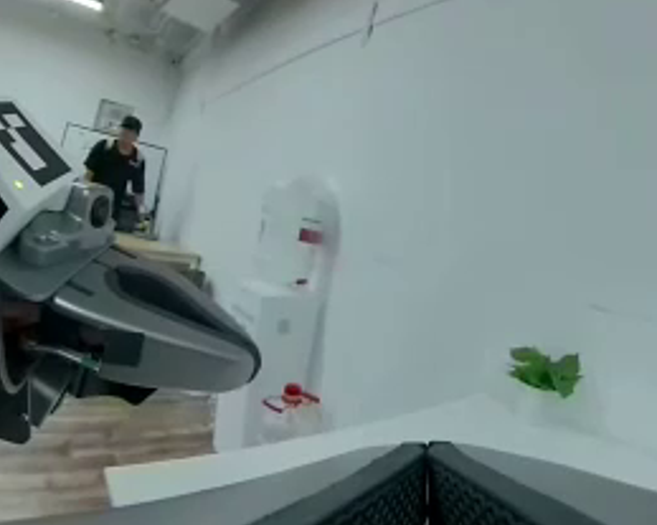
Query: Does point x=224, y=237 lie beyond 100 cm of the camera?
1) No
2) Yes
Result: 2)
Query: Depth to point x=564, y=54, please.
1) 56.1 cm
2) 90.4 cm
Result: 2)
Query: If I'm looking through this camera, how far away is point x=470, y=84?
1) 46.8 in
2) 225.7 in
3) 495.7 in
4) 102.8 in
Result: 1)
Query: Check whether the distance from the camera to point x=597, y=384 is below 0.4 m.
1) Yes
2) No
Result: 2)
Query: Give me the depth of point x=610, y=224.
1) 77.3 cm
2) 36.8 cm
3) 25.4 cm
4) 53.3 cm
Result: 1)
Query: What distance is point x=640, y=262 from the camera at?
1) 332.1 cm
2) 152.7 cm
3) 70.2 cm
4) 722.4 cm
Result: 3)
